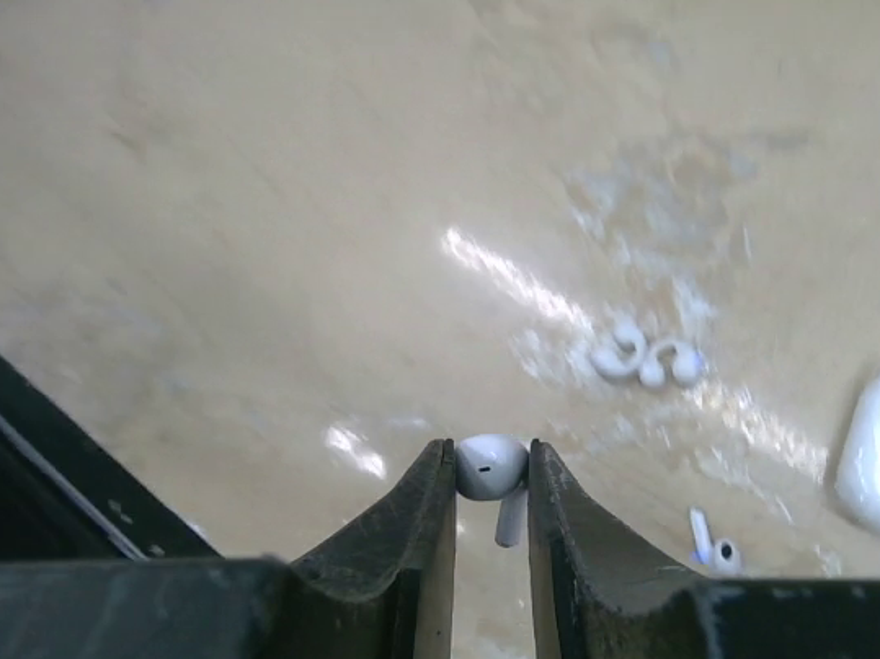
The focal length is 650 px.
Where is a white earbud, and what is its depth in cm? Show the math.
Position in the image: (614, 364)
Edges: (601, 375), (642, 331)
Span in the image = √((642 - 601)² + (375 - 331)²) = 60 px
Physical span ≈ 2.8 cm
Distance = focal length × physical span / span in the image = 650 × 2.8 / 60 = 30.3 cm
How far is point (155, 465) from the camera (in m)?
0.366
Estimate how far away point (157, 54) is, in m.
0.418
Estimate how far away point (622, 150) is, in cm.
32.1
